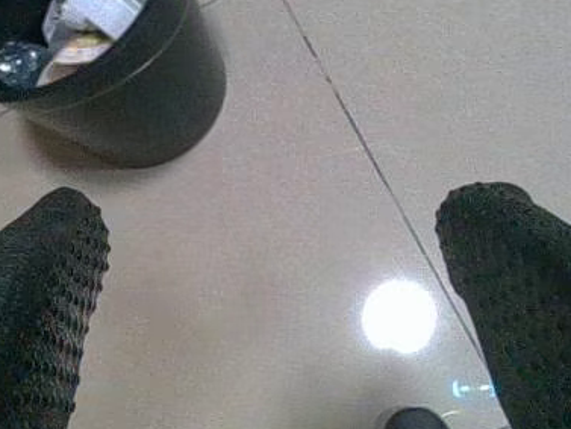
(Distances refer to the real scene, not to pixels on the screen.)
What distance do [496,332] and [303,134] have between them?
61.9 centimetres

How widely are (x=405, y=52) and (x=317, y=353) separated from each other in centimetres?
34.5

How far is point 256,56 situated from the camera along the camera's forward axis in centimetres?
73.2

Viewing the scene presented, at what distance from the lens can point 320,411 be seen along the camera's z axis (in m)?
0.63

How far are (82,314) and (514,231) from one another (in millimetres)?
62

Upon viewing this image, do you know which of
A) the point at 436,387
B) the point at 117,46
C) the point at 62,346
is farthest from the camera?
the point at 436,387

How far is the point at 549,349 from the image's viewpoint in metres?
0.08

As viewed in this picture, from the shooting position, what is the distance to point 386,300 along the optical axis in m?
0.65

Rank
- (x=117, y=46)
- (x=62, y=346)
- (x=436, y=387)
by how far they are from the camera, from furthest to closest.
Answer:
(x=436, y=387), (x=117, y=46), (x=62, y=346)

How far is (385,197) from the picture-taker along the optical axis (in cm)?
67.1

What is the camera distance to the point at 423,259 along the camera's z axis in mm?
652

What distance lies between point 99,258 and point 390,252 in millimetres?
577

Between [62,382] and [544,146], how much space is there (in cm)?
65.3

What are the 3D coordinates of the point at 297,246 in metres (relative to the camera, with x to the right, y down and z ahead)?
(0.012, 0.033, 0.673)

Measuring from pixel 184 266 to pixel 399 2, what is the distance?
39.1 cm

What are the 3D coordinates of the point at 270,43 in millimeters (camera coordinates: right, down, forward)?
(-18, -206, 733)

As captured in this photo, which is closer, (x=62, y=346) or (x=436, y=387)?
(x=62, y=346)

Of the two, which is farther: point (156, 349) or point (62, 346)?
point (156, 349)

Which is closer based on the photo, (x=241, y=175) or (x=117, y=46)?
(x=117, y=46)

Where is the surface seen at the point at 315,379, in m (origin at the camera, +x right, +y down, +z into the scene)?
(0.029, 0.164, 0.637)

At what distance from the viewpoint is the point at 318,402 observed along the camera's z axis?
0.63 metres

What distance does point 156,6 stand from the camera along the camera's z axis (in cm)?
47.7

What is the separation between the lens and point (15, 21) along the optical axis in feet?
2.07
